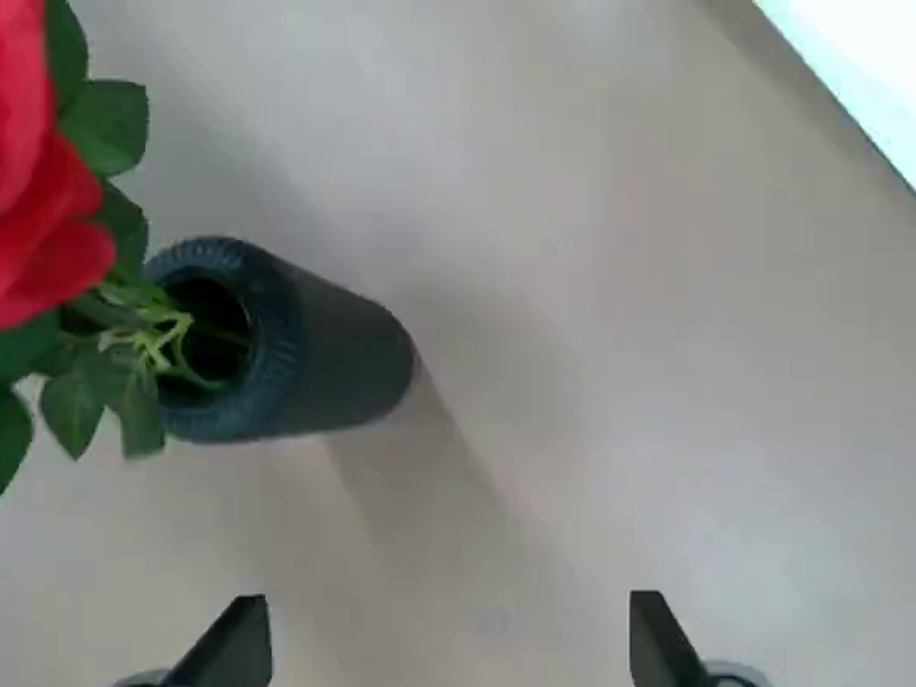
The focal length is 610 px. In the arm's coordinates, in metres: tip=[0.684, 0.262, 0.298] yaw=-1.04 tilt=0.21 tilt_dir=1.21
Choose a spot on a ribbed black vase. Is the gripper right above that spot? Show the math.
Ribbed black vase: pixel (322, 362)
Going straight down, the gripper lands at: (532, 475)
Gap right in the picture ≈ -0.099 m
Gap up in the picture ≈ 0.073 m
Picture right, in the arm's axes = (cos(yaw), sin(yaw)) = (cos(-1.04), sin(-1.04)) = (0.506, -0.862)
Picture up, in the arm's axes = (-sin(yaw), cos(yaw)) = (0.862, 0.506)
Move = gap right * picture right + gap up * picture up = -0.099 * (0.506, -0.862) + 0.073 * (0.862, 0.506) = (0.013, 0.122) m
Target = tip + move = (0.684, 0.262) + (0.013, 0.122) = (0.697, 0.384) m
Distance to move = sqrt(0.013^2 + 0.122^2) = 0.123 m
Lined up (within 0.02 m)? 0.123 >= 0.02, so no
